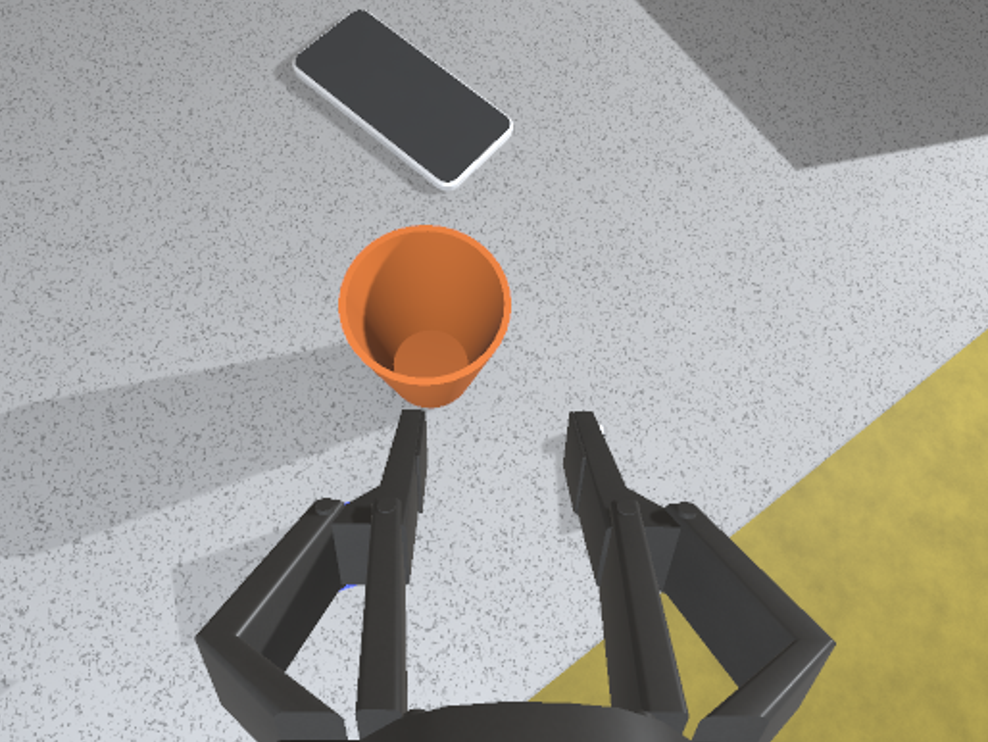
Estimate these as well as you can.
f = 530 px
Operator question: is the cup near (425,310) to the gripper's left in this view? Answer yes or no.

yes

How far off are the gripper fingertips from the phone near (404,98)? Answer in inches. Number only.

11.0

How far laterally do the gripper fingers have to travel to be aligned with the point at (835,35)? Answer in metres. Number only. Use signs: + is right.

0.270

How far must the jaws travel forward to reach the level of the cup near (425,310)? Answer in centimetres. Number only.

12.9

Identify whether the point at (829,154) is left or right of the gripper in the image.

right

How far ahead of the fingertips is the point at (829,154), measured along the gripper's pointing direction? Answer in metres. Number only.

0.255

